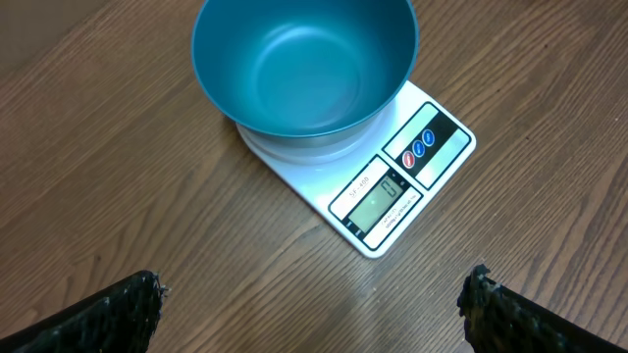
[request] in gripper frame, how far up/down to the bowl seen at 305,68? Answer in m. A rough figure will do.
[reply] 0.03 meters up
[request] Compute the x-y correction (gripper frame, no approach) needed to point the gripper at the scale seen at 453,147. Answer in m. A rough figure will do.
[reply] 0.13 meters to the right, then 0.03 meters down
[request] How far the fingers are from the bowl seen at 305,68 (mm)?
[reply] 243 millimeters
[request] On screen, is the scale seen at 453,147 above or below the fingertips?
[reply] above
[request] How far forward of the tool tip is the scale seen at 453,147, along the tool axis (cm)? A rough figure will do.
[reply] 20 centimeters
